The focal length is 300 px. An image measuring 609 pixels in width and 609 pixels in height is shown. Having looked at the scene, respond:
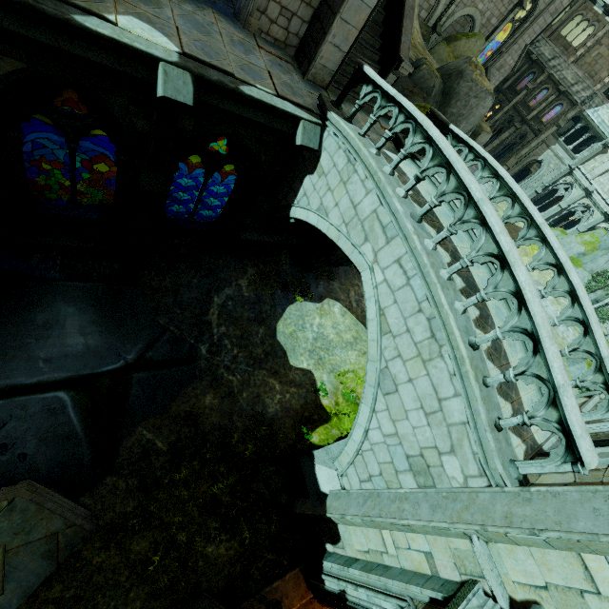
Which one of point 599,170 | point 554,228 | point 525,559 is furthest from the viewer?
point 554,228

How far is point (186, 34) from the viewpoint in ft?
20.3

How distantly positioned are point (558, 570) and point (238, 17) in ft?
41.4

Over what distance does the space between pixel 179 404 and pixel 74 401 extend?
8.34ft

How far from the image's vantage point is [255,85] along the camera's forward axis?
22.5ft

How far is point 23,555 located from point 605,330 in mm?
43823

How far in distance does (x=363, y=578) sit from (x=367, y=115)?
12427 mm

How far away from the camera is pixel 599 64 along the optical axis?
29297 mm

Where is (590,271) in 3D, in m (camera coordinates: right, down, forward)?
(28.16, -3.23, 29.98)

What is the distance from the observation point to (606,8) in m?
28.3

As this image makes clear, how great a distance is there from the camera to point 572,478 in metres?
4.67

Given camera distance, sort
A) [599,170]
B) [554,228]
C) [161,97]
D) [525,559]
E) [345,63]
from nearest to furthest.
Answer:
1. [525,559]
2. [161,97]
3. [345,63]
4. [599,170]
5. [554,228]

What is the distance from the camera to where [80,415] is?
7.72 metres

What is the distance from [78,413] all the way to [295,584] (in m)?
6.89

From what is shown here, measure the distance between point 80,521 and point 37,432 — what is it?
7.49ft

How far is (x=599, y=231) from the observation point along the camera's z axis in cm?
3111

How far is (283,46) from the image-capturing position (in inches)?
335

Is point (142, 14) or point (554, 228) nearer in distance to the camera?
point (142, 14)

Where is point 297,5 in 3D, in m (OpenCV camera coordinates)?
(-0.18, -7.63, 7.77)

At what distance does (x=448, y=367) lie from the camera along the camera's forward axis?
5.53 meters

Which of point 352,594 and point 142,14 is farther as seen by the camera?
point 352,594

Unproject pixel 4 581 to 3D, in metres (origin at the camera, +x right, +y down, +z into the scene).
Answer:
(-5.68, 5.25, 5.76)

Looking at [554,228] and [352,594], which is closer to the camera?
[352,594]
